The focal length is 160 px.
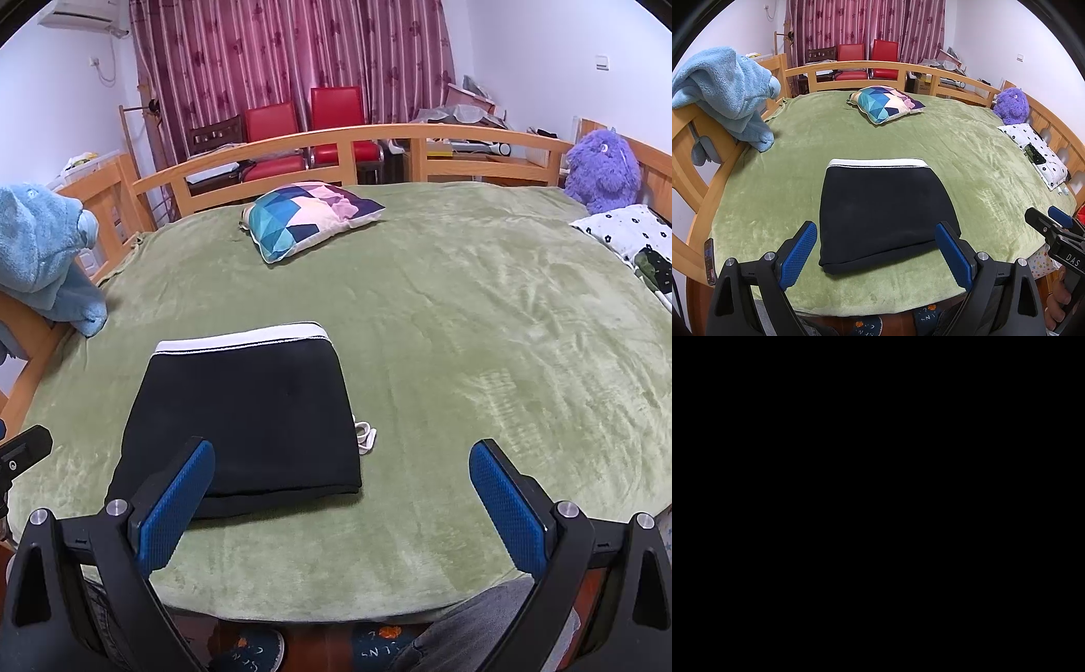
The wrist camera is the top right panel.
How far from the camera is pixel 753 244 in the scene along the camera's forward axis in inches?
11.69

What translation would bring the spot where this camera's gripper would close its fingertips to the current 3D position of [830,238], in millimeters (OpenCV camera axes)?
(-93, 83, 168)

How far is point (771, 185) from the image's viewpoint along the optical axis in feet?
1.451

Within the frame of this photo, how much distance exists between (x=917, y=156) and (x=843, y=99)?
670mm

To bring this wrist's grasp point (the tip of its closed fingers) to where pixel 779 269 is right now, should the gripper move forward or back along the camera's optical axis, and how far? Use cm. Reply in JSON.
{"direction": "back", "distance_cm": 6.6}

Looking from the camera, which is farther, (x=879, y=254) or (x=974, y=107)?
(x=974, y=107)

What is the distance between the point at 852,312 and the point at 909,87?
2.242 metres

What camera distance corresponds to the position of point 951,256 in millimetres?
88

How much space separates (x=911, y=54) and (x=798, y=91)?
1.755m

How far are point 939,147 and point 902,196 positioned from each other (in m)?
0.374

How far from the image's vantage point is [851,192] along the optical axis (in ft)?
1.250

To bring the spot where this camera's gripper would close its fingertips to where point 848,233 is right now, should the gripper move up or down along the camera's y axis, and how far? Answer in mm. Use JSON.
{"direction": "down", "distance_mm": 75}

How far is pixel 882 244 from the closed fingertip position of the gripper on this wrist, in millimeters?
194

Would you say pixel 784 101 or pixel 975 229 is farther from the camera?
pixel 784 101

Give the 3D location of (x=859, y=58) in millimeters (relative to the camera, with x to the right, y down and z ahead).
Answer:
(-220, -1667, 1705)

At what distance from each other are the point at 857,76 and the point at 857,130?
1282 millimetres

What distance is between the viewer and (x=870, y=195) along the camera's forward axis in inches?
14.97

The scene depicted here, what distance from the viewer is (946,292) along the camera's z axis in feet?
0.884

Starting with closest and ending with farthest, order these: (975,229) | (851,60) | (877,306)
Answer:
(877,306), (975,229), (851,60)

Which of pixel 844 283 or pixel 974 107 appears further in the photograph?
pixel 974 107

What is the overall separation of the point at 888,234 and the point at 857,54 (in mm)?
2291

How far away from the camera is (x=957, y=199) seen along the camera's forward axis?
44.9 cm

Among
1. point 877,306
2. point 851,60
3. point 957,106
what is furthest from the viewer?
point 851,60

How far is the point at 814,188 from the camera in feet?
1.468

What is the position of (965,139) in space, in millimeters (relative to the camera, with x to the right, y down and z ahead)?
(466, -211, 712)

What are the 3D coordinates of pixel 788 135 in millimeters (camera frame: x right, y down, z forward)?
(-412, -211, 647)

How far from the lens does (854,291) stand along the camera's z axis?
10.50 inches
